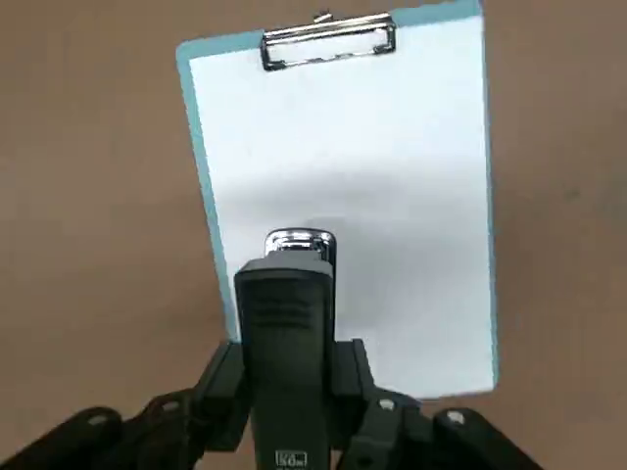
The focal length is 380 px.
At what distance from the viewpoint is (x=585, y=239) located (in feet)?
0.990

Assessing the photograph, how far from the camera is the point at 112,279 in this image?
1.024 ft

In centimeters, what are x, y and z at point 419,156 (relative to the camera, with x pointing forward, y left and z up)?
(28.6, -7.8, 6.3)

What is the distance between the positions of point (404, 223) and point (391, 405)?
0.681ft

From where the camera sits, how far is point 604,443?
340 mm

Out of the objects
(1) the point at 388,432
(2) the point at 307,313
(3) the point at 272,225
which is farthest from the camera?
(3) the point at 272,225

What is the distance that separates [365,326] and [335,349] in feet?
0.603

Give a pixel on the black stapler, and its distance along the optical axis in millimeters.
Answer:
(284,338), 122 millimeters

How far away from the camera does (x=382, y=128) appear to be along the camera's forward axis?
0.927 feet

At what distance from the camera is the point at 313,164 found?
289 mm

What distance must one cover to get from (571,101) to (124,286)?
0.379 meters

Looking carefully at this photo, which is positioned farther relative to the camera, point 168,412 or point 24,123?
point 24,123

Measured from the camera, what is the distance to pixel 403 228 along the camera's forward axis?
29.8cm

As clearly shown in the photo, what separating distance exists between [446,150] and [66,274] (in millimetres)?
322

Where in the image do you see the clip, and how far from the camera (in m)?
(328, 41), 0.270 m

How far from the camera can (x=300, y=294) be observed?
11.7 centimetres

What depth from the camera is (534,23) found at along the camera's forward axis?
0.269 m

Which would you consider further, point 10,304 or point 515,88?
point 10,304

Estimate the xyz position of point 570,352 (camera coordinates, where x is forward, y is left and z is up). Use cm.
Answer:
(32.2, -21.8, -9.7)
